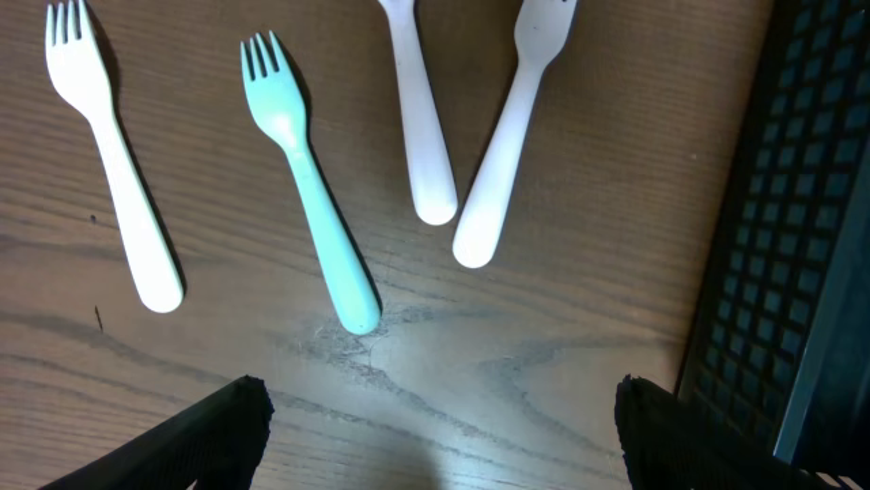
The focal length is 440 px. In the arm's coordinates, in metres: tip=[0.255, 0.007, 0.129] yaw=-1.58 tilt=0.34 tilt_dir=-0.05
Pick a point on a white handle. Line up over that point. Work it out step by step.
White handle: pixel (481, 222)
Spot straight below the gripper: (432, 277)
Offset right in the picture ≈ 0.025 m
Offset up in the picture ≈ 0.030 m
Picture right, in the arm's axes = (cos(yaw), sin(yaw)) = (cos(-1.58), sin(-1.58)) = (-0.009, -1.000)
Picture up, in the arm's axes = (-sin(yaw), cos(yaw)) = (1.000, -0.009)
Move = offset right × picture right + offset up × picture up = 0.025 × (-0.009, -1.000) + 0.030 × (1.000, -0.009) = (0.030, -0.025) m
New position = tip + move = (0.255, 0.007) + (0.030, -0.025) = (0.285, -0.018) m
Length of the move = √(0.030² + (-0.025)²) = 0.039 m
Lined up already (within 0.02 m)? 0.039 ≥ 0.02, so no
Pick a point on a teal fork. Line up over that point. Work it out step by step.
Teal fork: pixel (276, 102)
Spot straight below the gripper: (432, 277)
Offset right in the picture ≈ -0.076 m
Offset up in the picture ≈ 0.088 m
Picture right, in the arm's axes = (cos(yaw), sin(yaw)) = (cos(-1.58), sin(-1.58)) = (-0.009, -1.000)
Picture up, in the arm's axes = (-sin(yaw), cos(yaw)) = (1.000, -0.009)
Move = offset right × picture right + offset up × picture up = -0.076 × (-0.009, -1.000) + 0.088 × (1.000, -0.009) = (0.089, 0.075) m
New position = tip + move = (0.255, 0.007) + (0.089, 0.075) = (0.344, 0.082) m
Length of the move = √(0.089² + 0.075²) = 0.116 m
Lined up already (within 0.02 m)? 0.116 ≥ 0.02, so no
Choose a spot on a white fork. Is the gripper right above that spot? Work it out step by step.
White fork: pixel (76, 70)
Spot straight below the gripper: (432, 277)
Offset right in the picture ≈ -0.173 m
Offset up in the picture ≈ 0.103 m
Picture right, in the arm's axes = (cos(yaw), sin(yaw)) = (cos(-1.58), sin(-1.58)) = (-0.009, -1.000)
Picture up, in the arm's axes = (-sin(yaw), cos(yaw)) = (1.000, -0.009)
Move = offset right × picture right + offset up × picture up = -0.173 × (-0.009, -1.000) + 0.103 × (1.000, -0.009) = (0.105, 0.172) m
New position = tip + move = (0.255, 0.007) + (0.105, 0.172) = (0.360, 0.179) m
Length of the move = √(0.105² + 0.172²) = 0.202 m
Lined up (within 0.02 m)? 0.202 ≥ 0.02, so no
